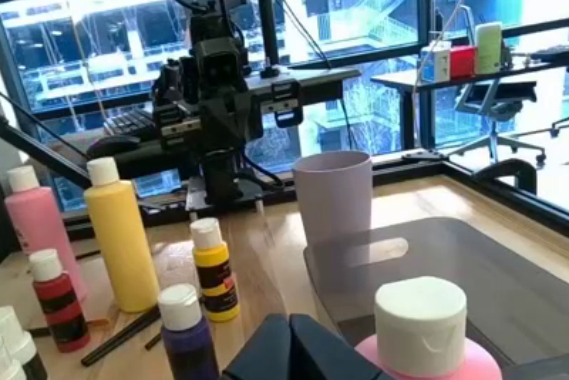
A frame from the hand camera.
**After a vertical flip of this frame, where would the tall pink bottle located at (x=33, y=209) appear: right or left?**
left

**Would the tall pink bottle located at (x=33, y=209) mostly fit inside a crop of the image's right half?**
no

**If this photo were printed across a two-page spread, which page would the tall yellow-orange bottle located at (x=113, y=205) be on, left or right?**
left

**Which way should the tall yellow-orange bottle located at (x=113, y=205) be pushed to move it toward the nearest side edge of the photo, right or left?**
left

